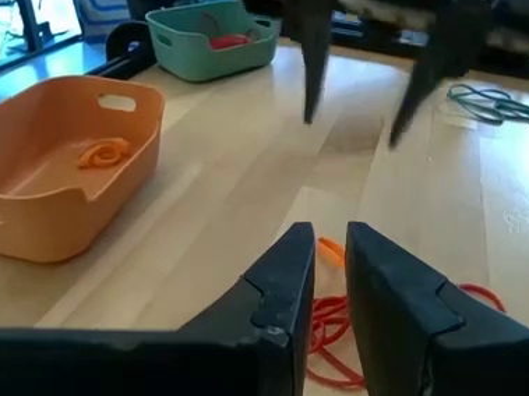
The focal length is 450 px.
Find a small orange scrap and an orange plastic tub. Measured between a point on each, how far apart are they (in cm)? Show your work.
Small orange scrap: pixel (106, 152), depth ~ 35.7 cm
Orange plastic tub: pixel (25, 207), depth ~ 23.3 cm
Difference across the image ~ 3.2 cm
Depth difference = 35.7 - 23.3 = 12.4 cm
Straight-line distance = sqrt(difference across the image**2 + depth difference**2) = sqrt(3.2**2 + 12.4**2) = 12.8 cm
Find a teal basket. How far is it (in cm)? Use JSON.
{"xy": [182, 34], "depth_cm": 48.0}
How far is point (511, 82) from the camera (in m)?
0.574
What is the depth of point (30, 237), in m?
0.248
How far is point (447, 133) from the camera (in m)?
0.449
